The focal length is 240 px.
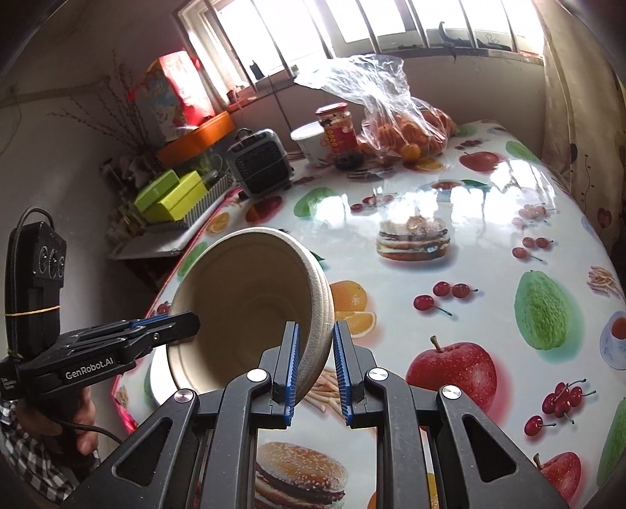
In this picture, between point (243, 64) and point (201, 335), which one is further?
point (243, 64)

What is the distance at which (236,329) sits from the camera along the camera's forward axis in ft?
0.62

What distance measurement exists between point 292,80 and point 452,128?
49.1 cm

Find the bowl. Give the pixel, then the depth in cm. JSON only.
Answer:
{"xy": [250, 305], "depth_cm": 19.4}

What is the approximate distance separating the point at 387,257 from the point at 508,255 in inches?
5.97

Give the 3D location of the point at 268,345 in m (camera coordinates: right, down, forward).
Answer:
(-0.033, 0.061, 0.176)

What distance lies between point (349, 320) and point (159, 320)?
6.96 inches

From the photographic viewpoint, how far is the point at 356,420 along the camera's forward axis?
0.07 meters

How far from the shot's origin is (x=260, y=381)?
7.6 centimetres

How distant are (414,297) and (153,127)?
42.23 inches

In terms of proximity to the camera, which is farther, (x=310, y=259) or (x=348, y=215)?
(x=348, y=215)

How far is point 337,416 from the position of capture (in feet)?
0.58

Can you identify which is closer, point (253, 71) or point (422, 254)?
point (422, 254)

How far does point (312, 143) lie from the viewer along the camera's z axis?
0.47 meters

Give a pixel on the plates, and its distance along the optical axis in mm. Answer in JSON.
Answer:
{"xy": [156, 380], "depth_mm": 237}

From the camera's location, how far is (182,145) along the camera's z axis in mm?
633

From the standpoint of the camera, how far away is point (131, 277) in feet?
3.21

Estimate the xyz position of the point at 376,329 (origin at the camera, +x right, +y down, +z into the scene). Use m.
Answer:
(0.062, 0.061, 0.222)

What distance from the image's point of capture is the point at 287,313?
0.590ft
